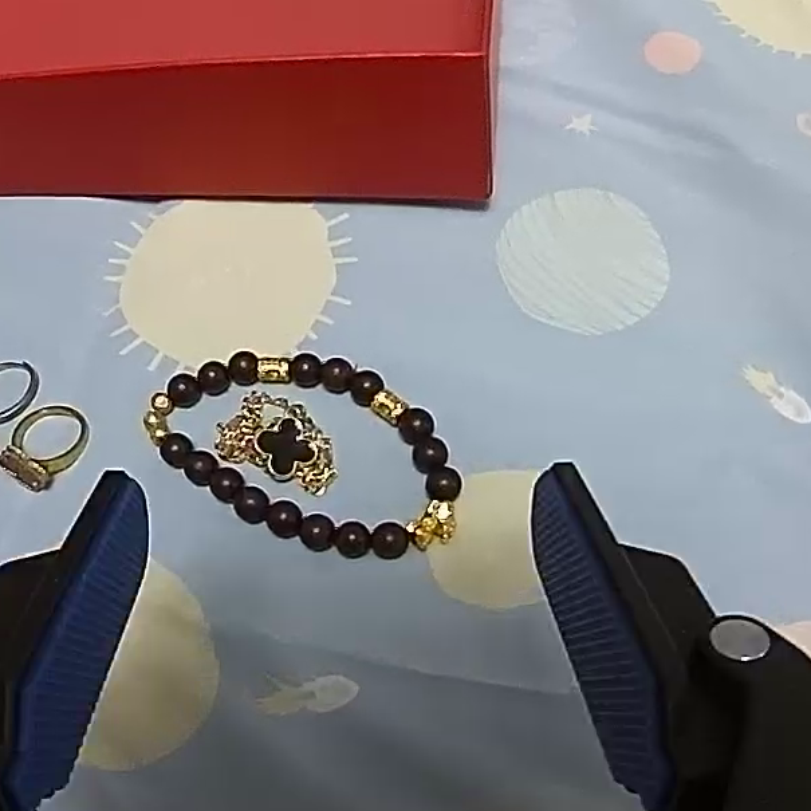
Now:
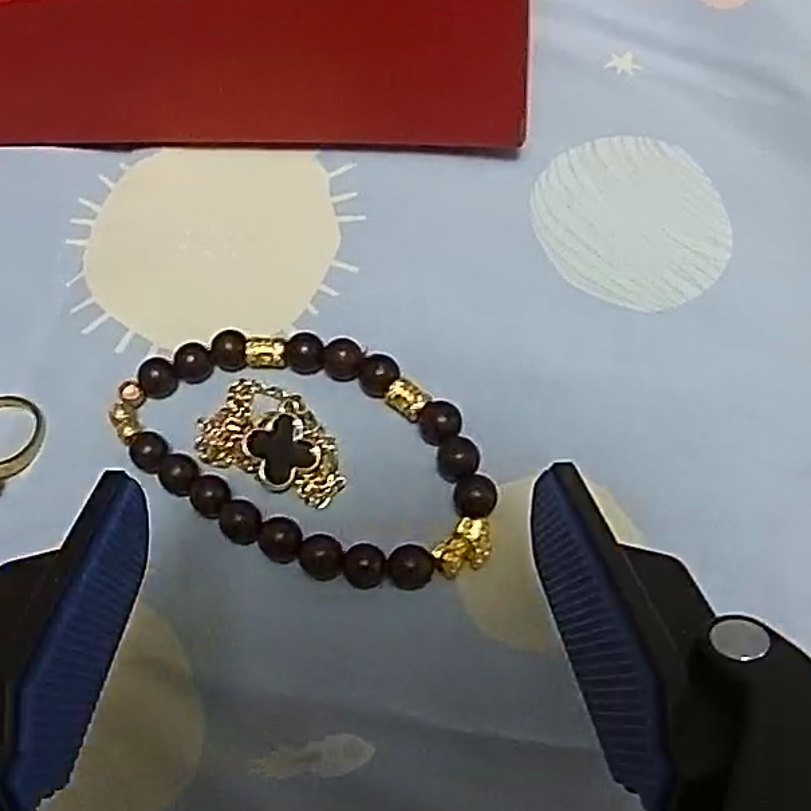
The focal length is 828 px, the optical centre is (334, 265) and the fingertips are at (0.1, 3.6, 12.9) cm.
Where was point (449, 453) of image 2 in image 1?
[422, 450]
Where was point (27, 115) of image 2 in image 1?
[63, 169]
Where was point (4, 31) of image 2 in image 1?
[51, 100]
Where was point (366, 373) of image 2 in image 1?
[356, 386]
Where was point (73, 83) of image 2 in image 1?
[103, 142]
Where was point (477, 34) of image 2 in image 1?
[449, 107]
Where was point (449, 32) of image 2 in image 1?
[425, 106]
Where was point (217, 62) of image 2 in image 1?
[232, 129]
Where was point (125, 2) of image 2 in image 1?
[155, 78]
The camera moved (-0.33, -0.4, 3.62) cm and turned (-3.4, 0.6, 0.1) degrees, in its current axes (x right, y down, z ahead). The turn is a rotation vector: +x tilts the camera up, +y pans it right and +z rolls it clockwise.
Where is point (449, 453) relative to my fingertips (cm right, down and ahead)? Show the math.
Match in image 1: (422, 450)
Lens distortion: small
With the camera's turn undone = (422, 450) rotated by (3.4, -0.6, -0.1) degrees = (413, 399)
Disparity in y = 399 − 453 = -54 px
Pixels from centre = 399 − 265 = 134 px
Depth = (focal length × move down − pixels from centre × move ahead) ÷ disparity = (828 × (-0.4) − 134 × 3.62) ÷ (-54) = (-331.2 − 485.08) ÷ (-54) = -816.28 ÷ (-54) = 15.1 cm
Right of the camera = (x − centre x) × depth ÷ focal length = (449 − 334) × 15.1 ÷ 828 = 2.1 cm
Down from the camera = (y − centre y) × depth ÷ focal length = (453 − 265) × 15.1 ÷ 828 = 3.4 cm
From the fingertips = (right, down, depth) − fingertips = (2.1, 3.4, 15.1) − (0.1, 3.6, 12.9) = (2.0, -0.2, 2.2) cm
Between the fingers? no
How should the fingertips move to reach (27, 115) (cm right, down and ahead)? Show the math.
Match in image 1: (63, 169)
Lens distortion: too large to triangulate
Estimated depth ≈ 20.1 cm
Right of the camera ≈ -7.9 cm
Down from the camera ≈ -3.8 cm
From the fingertips = (right, down, depth) − fingertips = (-7.9, -3.8, 20.1) − (0.1, 3.6, 12.9) = (-8.0, -7.4, 7.2) cm
Between the fingers? no
